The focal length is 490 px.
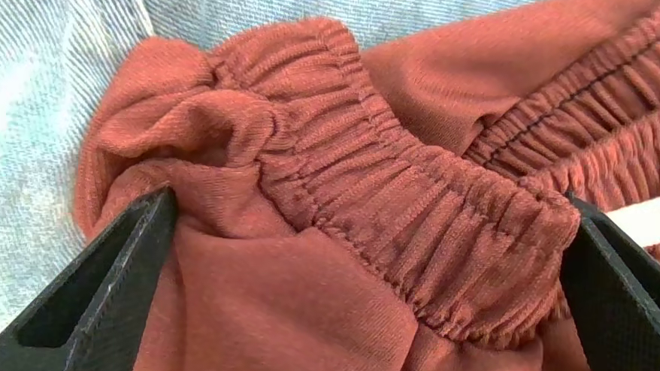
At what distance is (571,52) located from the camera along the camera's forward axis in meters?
0.167

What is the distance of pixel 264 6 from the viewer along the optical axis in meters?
0.174

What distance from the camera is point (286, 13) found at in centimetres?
17.7

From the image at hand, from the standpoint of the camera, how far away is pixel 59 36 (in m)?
0.136

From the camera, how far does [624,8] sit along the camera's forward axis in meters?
0.174

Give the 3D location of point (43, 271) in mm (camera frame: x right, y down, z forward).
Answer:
(-83, 25, 136)

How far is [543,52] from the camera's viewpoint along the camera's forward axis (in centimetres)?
16.5

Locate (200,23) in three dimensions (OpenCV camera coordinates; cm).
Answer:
(-4.3, -5.3, 16.2)

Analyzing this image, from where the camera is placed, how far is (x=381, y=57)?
16.1 centimetres

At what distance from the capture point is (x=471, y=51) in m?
0.162

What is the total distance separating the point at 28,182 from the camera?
13.4cm

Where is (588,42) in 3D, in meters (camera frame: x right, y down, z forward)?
(0.086, -0.048, 0.168)
